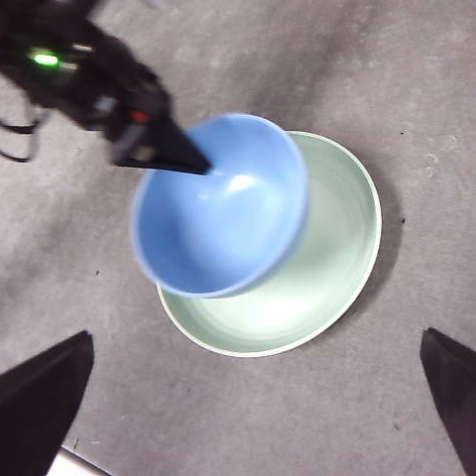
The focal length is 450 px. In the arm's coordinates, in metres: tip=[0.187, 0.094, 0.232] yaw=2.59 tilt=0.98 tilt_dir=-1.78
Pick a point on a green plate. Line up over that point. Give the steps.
Green plate: pixel (270, 319)
Going straight down, the gripper lands at: (404, 432)
Gap right in the image: about -0.087 m
Gap up in the image: about 0.084 m
Image right, in the arm's axes = (cos(yaw), sin(yaw)) = (cos(2.59), sin(2.59)) = (-0.852, 0.524)
Image up, in the arm's axes = (-sin(yaw), cos(yaw)) = (-0.524, -0.852)
Move = gap right * image right + gap up * image up = -0.087 * (-0.852, 0.524) + 0.084 * (-0.524, -0.852) = (0.030, -0.117) m
New position = tip + move = (0.187, 0.094) + (0.030, -0.117) = (0.217, -0.023) m
Distance to move = sqrt(0.030^2 + (-0.117)^2) = 0.121 m
Lined up to begin with (within 0.02 m)? 0.121 >= 0.02, so no
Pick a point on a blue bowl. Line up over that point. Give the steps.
Blue bowl: pixel (210, 233)
Going straight down, the gripper lands at: (404, 432)
Gap right in the image: about -0.124 m
Gap up in the image: about 0.152 m
Image right, in the arm's axes = (cos(yaw), sin(yaw)) = (cos(2.59), sin(2.59)) = (-0.852, 0.524)
Image up, in the arm's axes = (-sin(yaw), cos(yaw)) = (-0.524, -0.852)
Move = gap right * image right + gap up * image up = -0.124 * (-0.852, 0.524) + 0.152 * (-0.524, -0.852) = (0.026, -0.194) m
New position = tip + move = (0.187, 0.094) + (0.026, -0.194) = (0.213, -0.100) m
Distance to move = sqrt(0.026^2 + (-0.194)^2) = 0.196 m
Lined up to begin with (within 0.02 m)? 0.196 >= 0.02, so no
